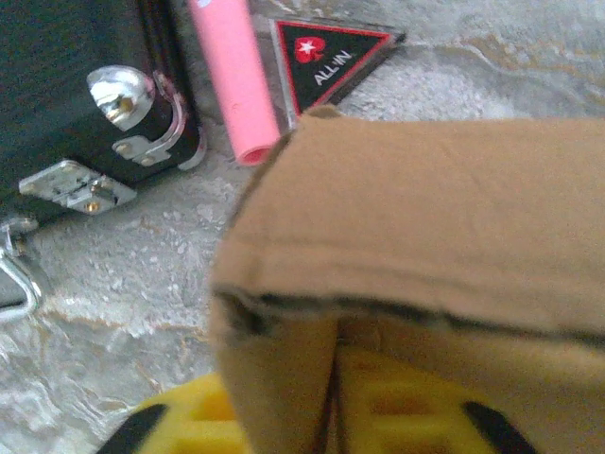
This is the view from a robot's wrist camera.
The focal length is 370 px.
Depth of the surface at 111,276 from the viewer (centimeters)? 18.4 centimeters.
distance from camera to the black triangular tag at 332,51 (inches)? 6.8 inches.
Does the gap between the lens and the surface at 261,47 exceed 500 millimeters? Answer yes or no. No.
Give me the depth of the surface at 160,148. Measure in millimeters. 151 millimeters.
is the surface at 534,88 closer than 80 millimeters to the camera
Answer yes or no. No.
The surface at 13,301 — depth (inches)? 7.5 inches.
